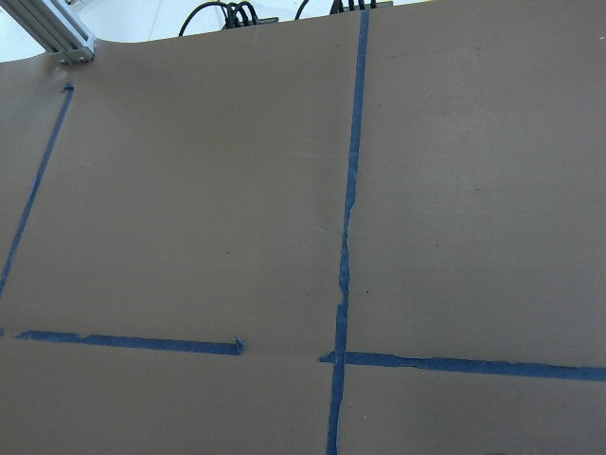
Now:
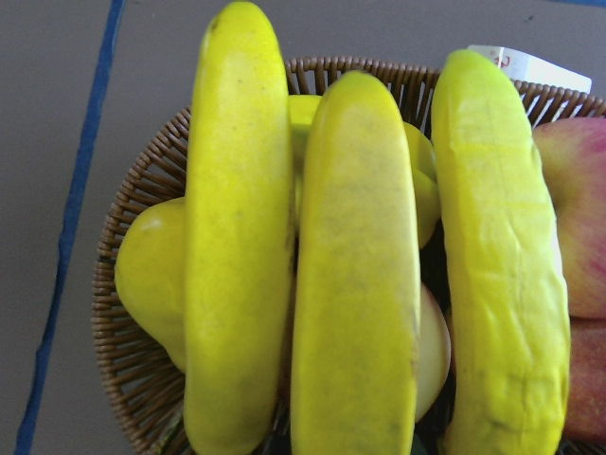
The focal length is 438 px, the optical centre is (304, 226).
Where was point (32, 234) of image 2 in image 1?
out of view
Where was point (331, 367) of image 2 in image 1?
out of view
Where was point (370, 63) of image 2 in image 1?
out of view
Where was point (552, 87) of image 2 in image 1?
out of view
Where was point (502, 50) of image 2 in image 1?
out of view
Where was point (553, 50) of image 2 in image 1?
out of view
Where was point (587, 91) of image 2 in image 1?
out of view
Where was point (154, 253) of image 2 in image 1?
out of view
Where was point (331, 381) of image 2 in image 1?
out of view
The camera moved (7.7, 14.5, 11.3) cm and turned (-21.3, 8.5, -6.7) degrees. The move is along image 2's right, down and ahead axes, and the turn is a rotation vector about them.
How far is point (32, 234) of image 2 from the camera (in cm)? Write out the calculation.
Same point in image 1: out of view, so can't triangulate
Estimated depth ≈ 26.6 cm
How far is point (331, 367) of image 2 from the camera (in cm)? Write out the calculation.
Same point in image 1: out of view, so can't triangulate
Estimated depth ≈ 11.6 cm
